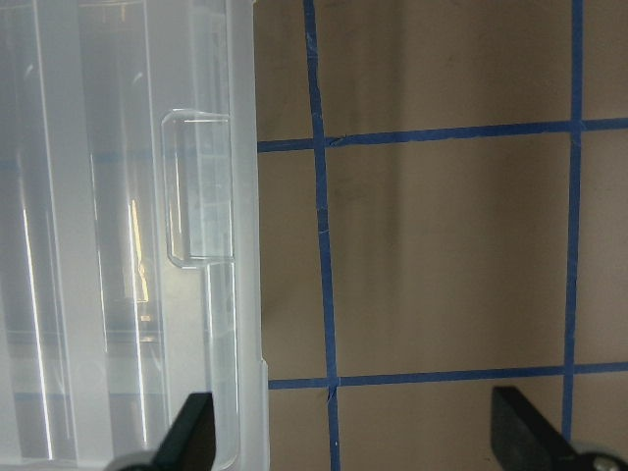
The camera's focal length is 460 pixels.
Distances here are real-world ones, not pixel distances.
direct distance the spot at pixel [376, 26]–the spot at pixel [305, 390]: 355mm.
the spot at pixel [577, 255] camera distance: 439mm.
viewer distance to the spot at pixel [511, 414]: 130mm.
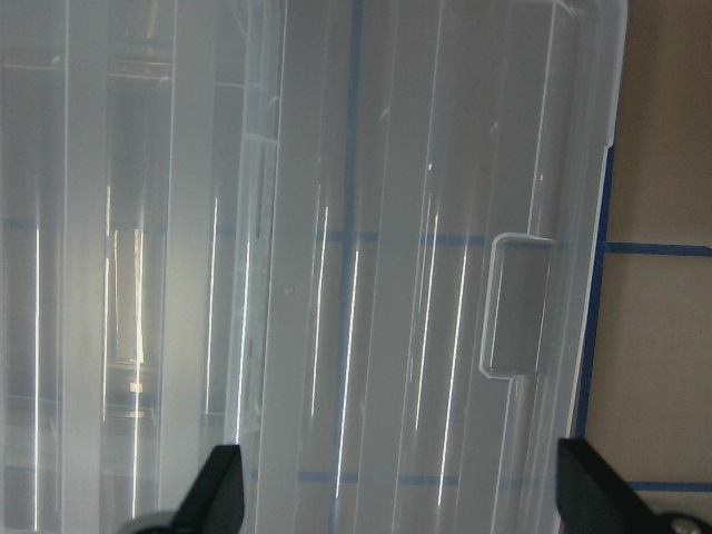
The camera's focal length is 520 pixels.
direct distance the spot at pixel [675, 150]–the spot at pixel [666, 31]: 106mm.
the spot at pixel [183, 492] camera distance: 421mm.
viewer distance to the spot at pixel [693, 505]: 524mm.
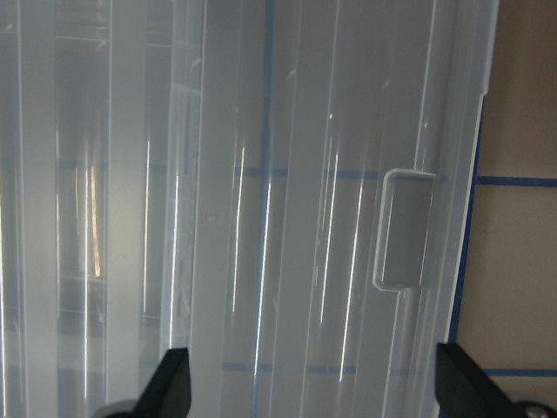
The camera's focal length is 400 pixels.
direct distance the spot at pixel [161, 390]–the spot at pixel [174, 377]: 9mm.
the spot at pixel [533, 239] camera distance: 480mm.
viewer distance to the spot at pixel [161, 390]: 117mm.
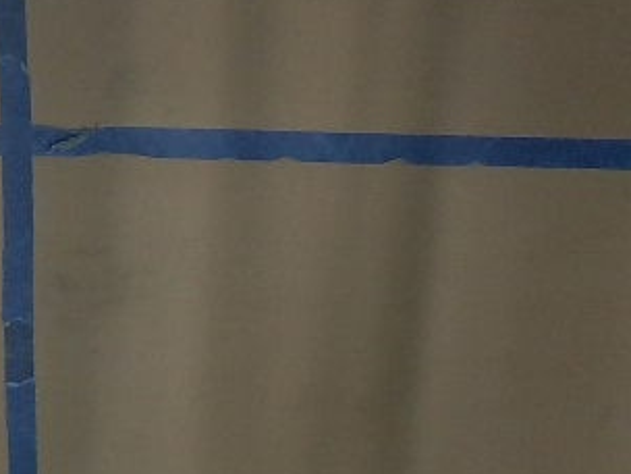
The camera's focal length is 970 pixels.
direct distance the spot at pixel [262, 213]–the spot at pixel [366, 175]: 36mm.
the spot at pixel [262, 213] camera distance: 315mm.
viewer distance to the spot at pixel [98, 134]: 301mm.
